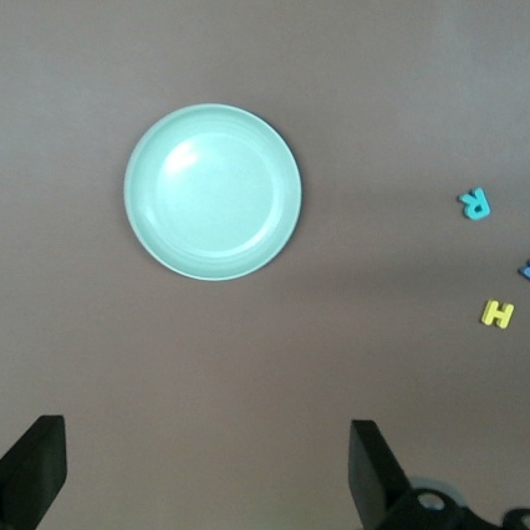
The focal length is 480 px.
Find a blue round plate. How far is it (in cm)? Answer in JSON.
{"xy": [212, 178], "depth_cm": 56.5}
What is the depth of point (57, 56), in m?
0.539
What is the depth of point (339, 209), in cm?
57.7
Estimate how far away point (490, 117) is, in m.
0.555
